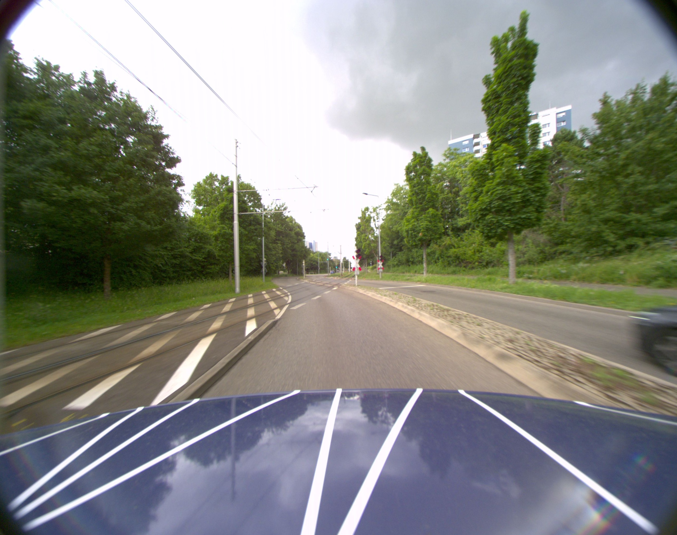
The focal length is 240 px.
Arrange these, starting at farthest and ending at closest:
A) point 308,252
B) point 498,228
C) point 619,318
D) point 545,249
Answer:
point 308,252 > point 545,249 > point 498,228 > point 619,318

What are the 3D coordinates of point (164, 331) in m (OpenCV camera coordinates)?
(-5.07, 1.77, 6.90)

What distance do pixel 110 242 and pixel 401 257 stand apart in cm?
3394

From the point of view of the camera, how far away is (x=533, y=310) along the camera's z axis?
798cm

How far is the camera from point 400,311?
8.26 m

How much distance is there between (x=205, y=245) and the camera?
2528 cm

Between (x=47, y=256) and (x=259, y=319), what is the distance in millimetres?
15018

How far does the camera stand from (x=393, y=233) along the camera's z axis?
4184 centimetres

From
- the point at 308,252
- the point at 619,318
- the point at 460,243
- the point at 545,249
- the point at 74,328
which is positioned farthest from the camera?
the point at 308,252

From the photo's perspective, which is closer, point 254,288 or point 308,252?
point 254,288

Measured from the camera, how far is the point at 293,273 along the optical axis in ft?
206

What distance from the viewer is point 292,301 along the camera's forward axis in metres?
12.9

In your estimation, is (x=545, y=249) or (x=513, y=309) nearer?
(x=513, y=309)

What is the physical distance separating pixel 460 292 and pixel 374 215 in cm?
2229

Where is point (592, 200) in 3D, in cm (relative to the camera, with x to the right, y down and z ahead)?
(1399, -385, 1315)

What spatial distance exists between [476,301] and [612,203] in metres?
10.4

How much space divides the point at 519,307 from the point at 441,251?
19.0m

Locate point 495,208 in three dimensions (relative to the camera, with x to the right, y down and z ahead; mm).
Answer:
(7265, -2890, 11076)

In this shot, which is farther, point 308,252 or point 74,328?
point 308,252

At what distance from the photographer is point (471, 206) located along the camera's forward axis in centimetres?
1283

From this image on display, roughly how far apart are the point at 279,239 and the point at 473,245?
132ft

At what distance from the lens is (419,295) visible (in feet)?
43.5

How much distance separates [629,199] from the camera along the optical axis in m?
12.7
